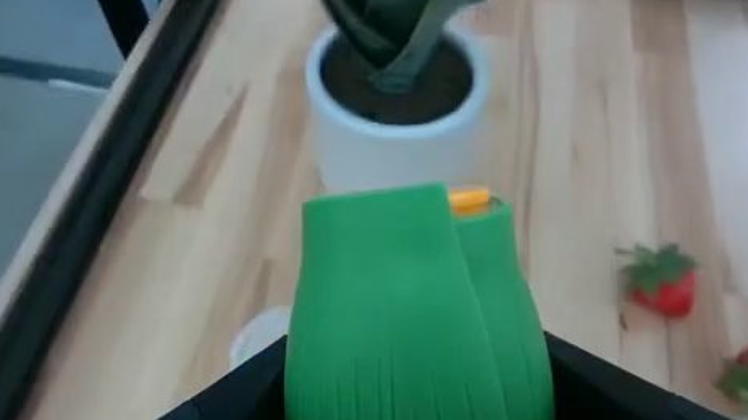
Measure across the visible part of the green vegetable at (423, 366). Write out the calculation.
True size ≈ 4.2 cm
Endpoints: (285, 366), (550, 366)
Apparent size = 550 − 285 = 265 px
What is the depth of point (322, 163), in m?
0.307
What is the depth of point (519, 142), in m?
0.341
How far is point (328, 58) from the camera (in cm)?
26.9
